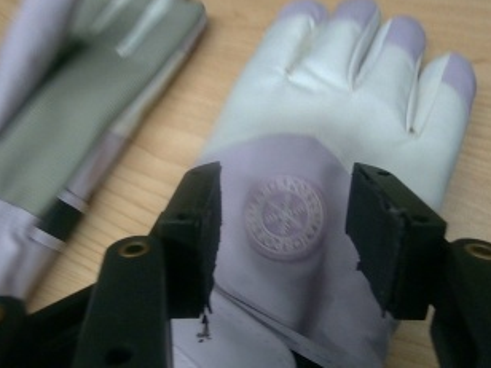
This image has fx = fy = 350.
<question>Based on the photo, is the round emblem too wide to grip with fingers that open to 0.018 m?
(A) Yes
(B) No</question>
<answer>A</answer>
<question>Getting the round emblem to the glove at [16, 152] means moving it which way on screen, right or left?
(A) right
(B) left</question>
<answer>B</answer>
